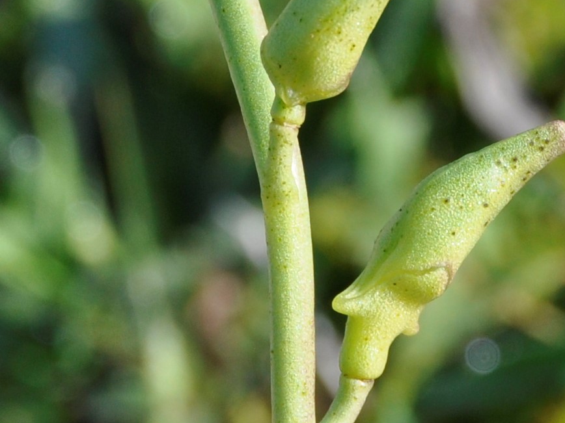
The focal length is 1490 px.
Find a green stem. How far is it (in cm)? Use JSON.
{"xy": [340, 419], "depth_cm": 9.1}
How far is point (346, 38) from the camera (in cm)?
8.5
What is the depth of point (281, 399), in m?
0.087
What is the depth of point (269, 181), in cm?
8.6
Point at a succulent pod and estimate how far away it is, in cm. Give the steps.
Location: (435, 242)
Endpoints: (341, 370), (556, 121)
Size in the image = sqrt((556 - 341)^2 + (370 - 121)^2) = 329 px
True size ≈ 2.0 cm
Distance = focal length * true size / size in the image = 1490 * 2.0 / 329 = 9.1 cm
